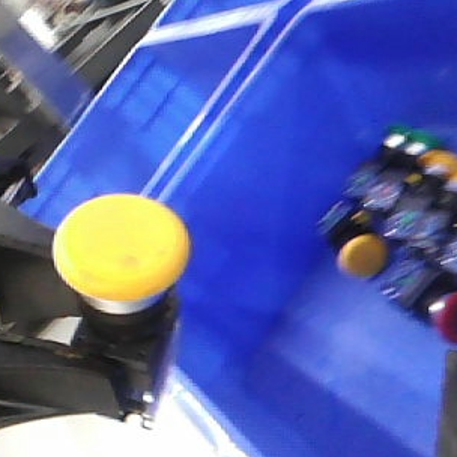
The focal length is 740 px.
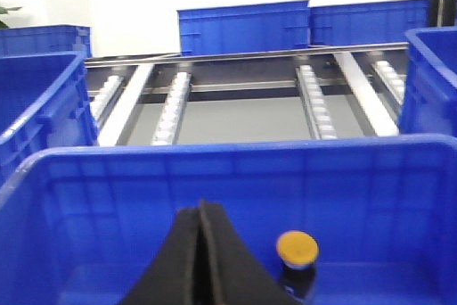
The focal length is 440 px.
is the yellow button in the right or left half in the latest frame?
right
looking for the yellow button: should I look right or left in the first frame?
left
